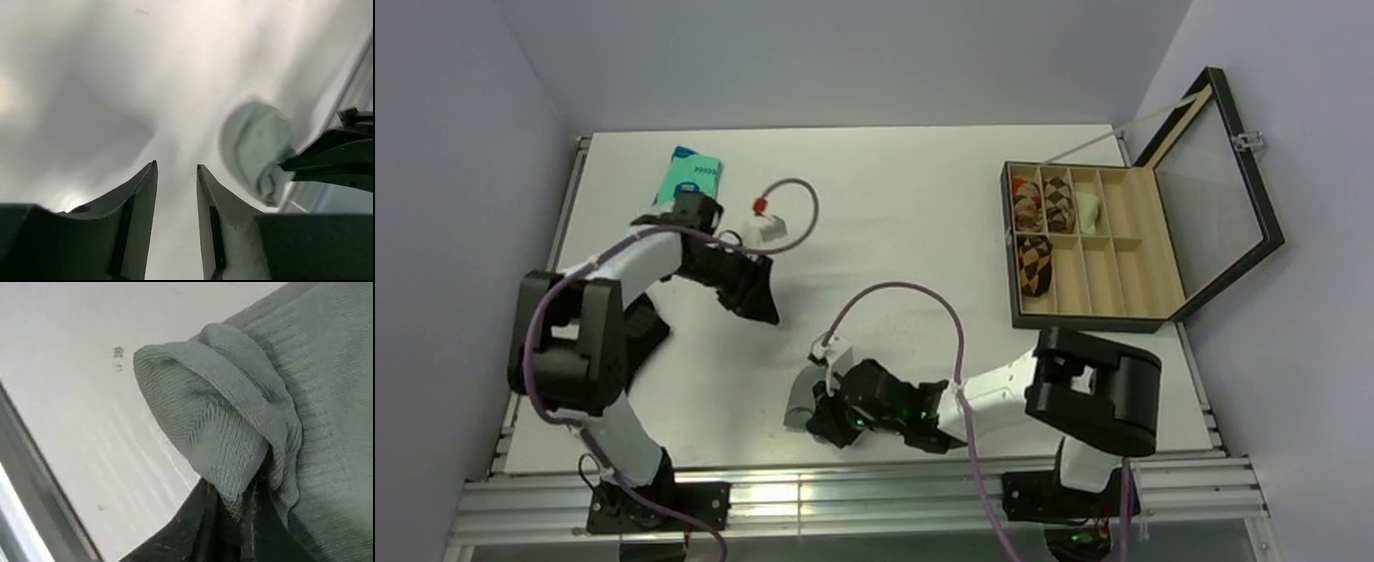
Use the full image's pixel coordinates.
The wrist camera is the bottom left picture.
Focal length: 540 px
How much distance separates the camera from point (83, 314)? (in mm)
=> 188 mm.
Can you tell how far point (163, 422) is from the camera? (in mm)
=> 146 mm.
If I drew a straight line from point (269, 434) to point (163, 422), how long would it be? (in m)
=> 0.030 m.
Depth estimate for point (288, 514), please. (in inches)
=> 5.6 in.
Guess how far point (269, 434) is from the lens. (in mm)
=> 132 mm.
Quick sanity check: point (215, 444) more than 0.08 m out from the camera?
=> Yes.
